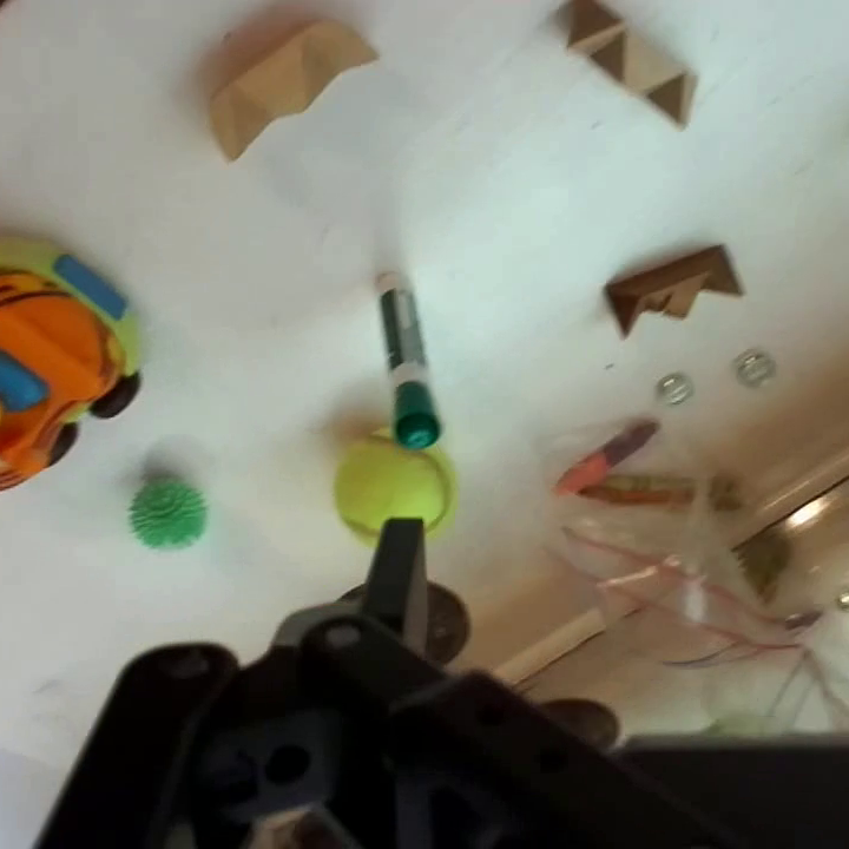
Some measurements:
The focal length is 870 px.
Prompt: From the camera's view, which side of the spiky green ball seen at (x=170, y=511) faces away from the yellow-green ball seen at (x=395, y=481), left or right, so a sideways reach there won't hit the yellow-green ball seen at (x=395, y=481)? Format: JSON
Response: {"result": "left"}

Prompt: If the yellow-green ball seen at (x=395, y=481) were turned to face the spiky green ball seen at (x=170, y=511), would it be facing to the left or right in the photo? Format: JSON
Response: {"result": "left"}

